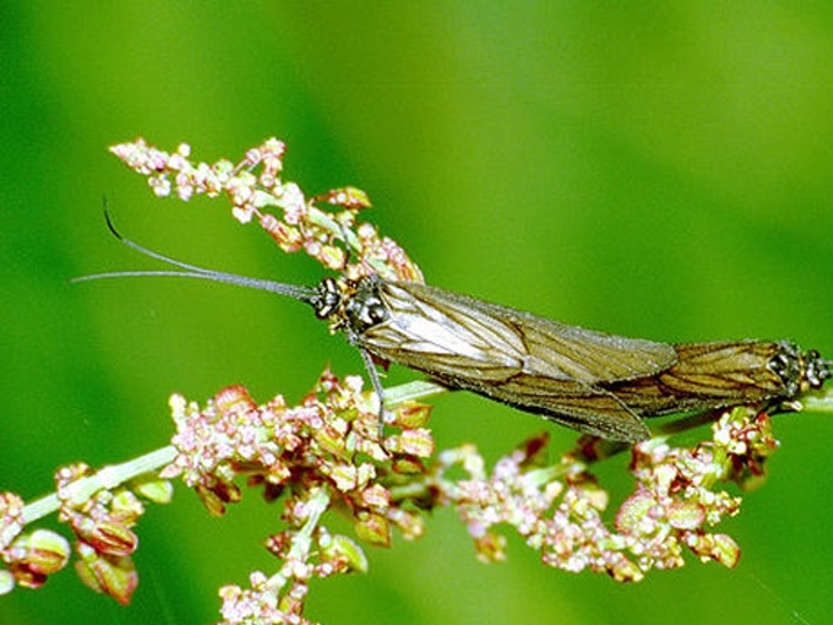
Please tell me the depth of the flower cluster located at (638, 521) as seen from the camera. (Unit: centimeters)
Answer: 8.0 centimeters
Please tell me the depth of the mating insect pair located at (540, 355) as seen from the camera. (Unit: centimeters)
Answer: 8.4 centimeters
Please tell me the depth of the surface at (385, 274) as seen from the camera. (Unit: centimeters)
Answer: 8.5 centimeters
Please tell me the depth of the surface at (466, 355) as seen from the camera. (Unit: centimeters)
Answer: 8.4 centimeters
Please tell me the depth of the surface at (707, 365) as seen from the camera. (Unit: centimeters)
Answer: 8.2 centimeters
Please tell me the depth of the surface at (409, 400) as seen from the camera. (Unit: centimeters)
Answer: 8.2 centimeters
